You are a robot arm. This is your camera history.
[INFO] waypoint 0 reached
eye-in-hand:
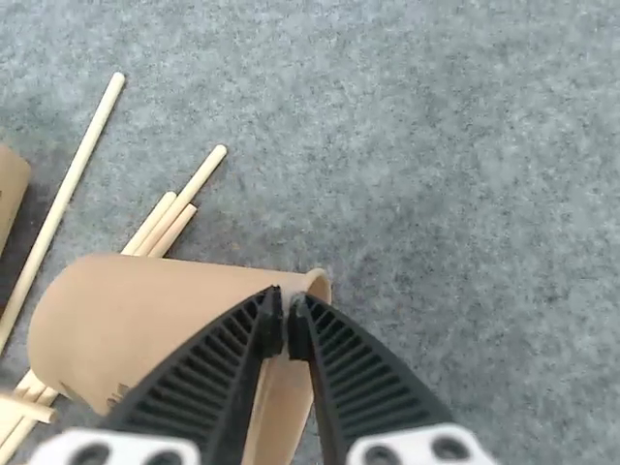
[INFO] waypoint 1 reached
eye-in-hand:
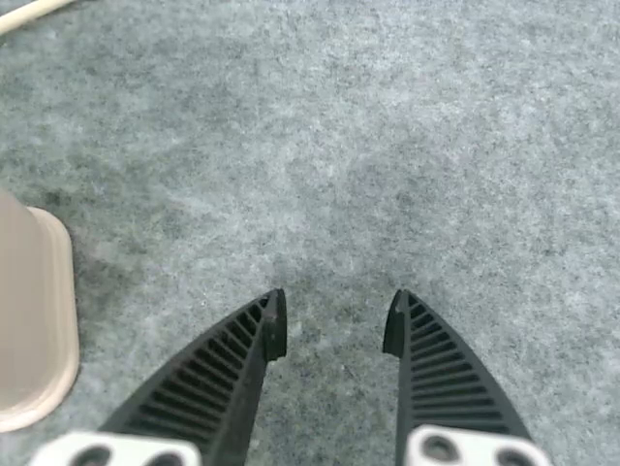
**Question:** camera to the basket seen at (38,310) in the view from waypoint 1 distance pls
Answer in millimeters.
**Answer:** 132 mm

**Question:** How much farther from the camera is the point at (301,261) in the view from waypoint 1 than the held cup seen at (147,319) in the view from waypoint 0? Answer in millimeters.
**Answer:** 22 mm

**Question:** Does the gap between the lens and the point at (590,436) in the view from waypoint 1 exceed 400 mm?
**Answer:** No

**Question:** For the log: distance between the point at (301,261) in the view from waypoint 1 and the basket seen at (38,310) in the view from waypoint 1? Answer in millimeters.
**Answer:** 85 mm

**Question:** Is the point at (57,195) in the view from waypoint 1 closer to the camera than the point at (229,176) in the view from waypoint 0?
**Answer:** Yes

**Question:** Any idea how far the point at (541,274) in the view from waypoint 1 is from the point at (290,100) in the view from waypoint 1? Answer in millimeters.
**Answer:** 123 mm

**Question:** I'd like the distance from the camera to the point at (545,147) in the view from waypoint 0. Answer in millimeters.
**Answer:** 194 mm

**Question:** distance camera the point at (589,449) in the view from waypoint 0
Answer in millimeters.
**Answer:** 163 mm

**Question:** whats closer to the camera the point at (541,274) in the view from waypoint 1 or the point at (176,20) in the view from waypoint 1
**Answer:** The point at (541,274) in the view from waypoint 1

